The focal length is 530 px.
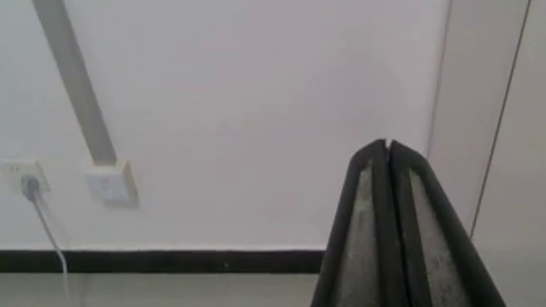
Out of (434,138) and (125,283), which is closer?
(434,138)

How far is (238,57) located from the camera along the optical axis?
80.3cm

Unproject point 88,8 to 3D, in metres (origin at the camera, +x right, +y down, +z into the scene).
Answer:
(-0.247, -0.196, 0.777)

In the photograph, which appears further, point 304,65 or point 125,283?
point 125,283

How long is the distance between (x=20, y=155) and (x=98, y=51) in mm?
273

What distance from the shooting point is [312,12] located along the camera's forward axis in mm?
748

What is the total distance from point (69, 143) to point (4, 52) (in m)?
0.172

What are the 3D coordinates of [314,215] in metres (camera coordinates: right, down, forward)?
(0.079, 0.117, 1.006)

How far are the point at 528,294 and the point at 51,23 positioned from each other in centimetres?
75.3

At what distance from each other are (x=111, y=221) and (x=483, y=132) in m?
0.745

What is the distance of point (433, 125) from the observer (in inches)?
33.28

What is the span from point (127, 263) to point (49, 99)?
1.292 ft

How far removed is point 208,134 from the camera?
89.8cm

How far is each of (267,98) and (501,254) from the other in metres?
0.416

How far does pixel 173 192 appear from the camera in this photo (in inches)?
39.05

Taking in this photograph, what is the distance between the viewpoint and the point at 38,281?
115.2 cm

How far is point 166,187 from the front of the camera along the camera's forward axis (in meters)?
0.987

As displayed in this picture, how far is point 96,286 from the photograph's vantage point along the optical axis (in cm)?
113.0

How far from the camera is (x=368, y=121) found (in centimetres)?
85.2

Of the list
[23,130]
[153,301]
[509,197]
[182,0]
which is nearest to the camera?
[509,197]

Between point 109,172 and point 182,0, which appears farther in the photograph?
point 109,172

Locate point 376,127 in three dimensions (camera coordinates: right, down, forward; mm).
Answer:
(168, -42, 858)

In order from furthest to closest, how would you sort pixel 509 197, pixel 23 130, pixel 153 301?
pixel 153 301 > pixel 23 130 > pixel 509 197
